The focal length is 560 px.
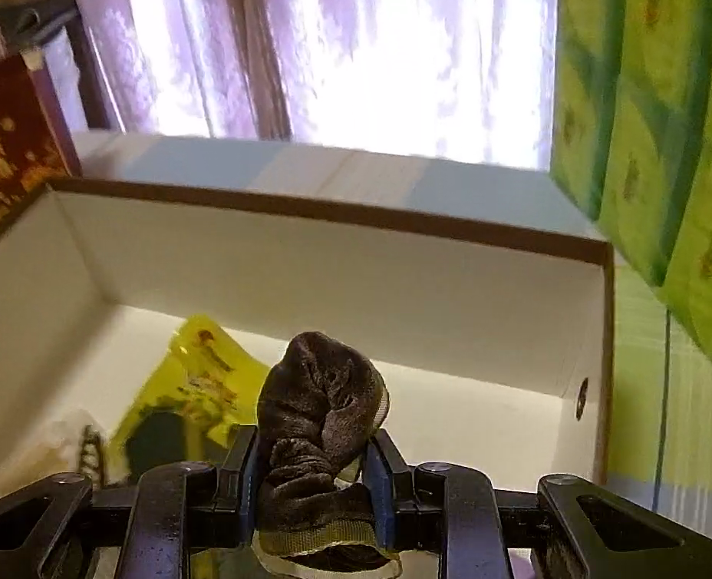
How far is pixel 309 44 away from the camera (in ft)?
4.302

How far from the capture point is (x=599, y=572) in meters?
0.061

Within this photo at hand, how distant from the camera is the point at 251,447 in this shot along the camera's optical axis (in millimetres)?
115

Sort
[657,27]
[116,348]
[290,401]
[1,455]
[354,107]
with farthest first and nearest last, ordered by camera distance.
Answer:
[354,107], [116,348], [1,455], [657,27], [290,401]

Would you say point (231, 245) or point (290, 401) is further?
point (231, 245)

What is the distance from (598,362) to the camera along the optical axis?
0.220 m

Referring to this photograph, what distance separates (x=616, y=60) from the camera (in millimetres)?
341

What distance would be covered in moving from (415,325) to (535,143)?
1169mm

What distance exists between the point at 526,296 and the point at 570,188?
0.733 feet

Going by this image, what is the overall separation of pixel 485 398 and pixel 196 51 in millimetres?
1353

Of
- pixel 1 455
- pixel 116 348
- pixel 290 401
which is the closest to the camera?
pixel 290 401

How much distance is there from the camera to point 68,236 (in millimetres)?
363

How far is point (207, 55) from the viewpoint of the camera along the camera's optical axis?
1.381 meters

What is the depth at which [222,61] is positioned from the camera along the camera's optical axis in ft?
4.544

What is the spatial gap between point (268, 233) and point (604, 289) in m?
0.171

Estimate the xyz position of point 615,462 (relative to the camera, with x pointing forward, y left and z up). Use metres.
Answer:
(0.287, -0.146, -0.095)

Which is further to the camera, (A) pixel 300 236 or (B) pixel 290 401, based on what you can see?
(A) pixel 300 236

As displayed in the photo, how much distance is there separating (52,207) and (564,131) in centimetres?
39.2

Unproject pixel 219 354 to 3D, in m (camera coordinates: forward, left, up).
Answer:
(0.344, 0.084, -0.040)

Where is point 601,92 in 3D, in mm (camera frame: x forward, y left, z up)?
(370, -179, 141)

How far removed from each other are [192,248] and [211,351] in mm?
64

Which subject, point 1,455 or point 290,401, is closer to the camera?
point 290,401

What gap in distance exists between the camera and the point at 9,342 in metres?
0.322
